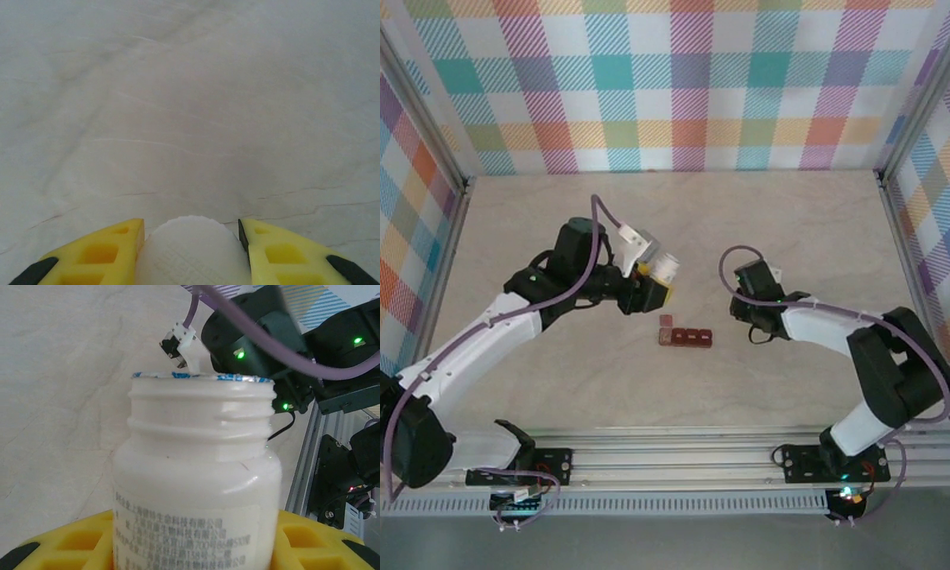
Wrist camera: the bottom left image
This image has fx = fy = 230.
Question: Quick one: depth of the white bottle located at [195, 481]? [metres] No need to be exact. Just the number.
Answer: 0.05

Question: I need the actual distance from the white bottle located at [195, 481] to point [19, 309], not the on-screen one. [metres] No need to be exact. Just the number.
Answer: 0.50

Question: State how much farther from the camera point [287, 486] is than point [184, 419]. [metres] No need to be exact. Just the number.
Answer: 0.36

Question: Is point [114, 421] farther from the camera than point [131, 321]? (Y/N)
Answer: N.

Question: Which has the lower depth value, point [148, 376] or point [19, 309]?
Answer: point [148, 376]

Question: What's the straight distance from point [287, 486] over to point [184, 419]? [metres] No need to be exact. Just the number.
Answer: 0.42

